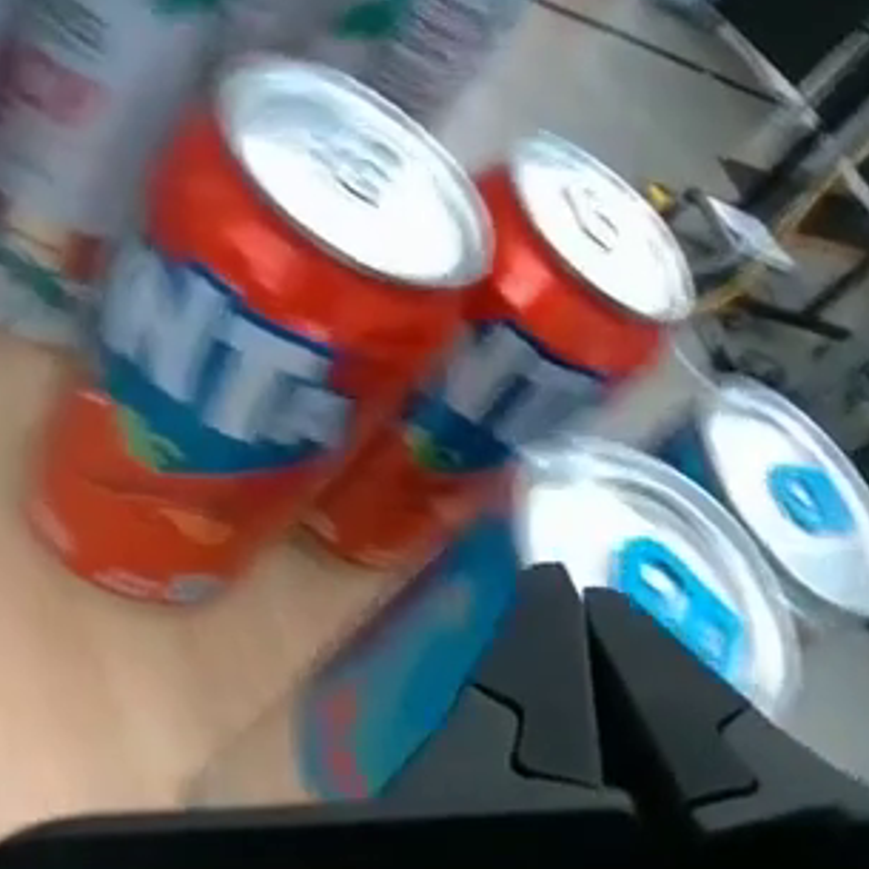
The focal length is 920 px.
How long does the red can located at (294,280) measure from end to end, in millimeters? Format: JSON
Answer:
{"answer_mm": 125}
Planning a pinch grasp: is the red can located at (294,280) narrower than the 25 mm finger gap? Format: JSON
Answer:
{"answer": false}
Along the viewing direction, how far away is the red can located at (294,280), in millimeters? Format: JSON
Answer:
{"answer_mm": 154}
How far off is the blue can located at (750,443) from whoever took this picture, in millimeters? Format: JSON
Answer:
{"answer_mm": 173}
